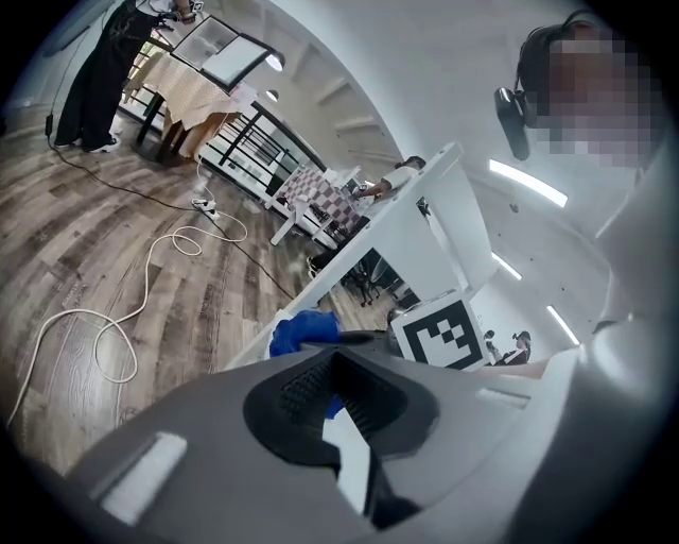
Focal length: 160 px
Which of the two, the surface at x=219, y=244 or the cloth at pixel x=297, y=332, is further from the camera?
The surface at x=219, y=244.
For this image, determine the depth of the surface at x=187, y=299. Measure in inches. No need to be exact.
19 inches.
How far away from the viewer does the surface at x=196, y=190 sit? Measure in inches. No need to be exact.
38 inches.
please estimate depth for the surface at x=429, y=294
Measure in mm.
322 millimetres.
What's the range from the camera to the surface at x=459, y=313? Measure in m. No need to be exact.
0.11 metres.
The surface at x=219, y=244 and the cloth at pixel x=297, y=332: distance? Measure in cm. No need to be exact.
96 centimetres.
